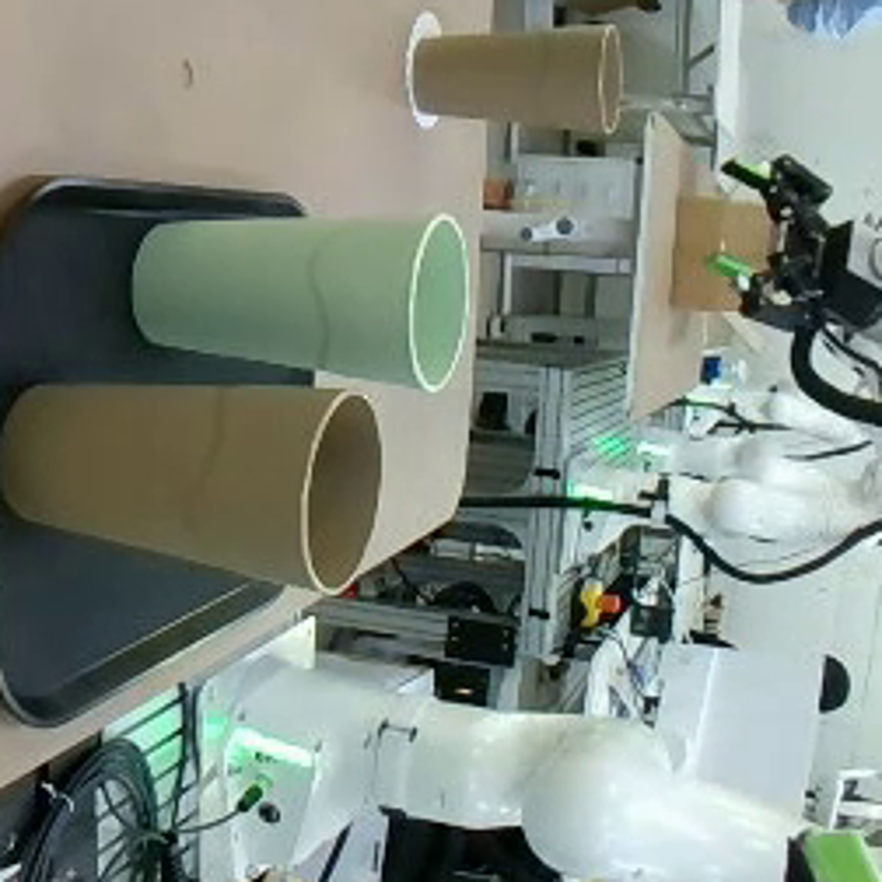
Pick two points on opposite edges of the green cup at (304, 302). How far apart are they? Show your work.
Physical size ≈ 17.3 cm
Edges: (134, 302), (467, 302)
Apparent size = 467 - 134 = 333 px
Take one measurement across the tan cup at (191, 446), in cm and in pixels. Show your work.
Physical size ≈ 7.2 cm
Edges: (179, 557), (198, 386)
Apparent size = √((198 - 179)² + (557 - 386)²) = 172 px
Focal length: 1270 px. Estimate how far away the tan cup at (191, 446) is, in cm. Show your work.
Distance from the camera = focal length × physical size / apparent size = 1270 × 7.2 / 172 = 53.2 cm
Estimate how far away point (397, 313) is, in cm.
57.4
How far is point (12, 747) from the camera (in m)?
0.600
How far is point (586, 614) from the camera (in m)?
2.675
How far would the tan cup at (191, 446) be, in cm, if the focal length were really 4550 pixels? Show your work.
Distance from the camera = focal length × physical size / apparent size = 4550 × 7.2 / 172 = 190.5 cm
